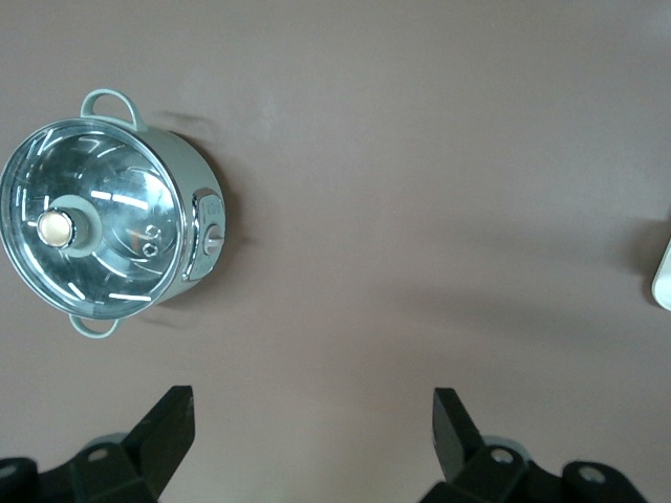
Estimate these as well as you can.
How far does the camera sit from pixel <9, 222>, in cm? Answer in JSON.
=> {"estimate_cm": 47.7}
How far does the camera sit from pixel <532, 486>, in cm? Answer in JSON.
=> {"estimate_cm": 9.9}
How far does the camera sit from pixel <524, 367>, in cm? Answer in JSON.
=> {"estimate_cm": 58.8}
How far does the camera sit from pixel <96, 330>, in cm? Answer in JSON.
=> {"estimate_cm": 65.6}
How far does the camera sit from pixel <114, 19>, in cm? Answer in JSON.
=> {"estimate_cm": 56.6}
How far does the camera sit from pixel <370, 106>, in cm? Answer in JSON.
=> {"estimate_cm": 54.7}
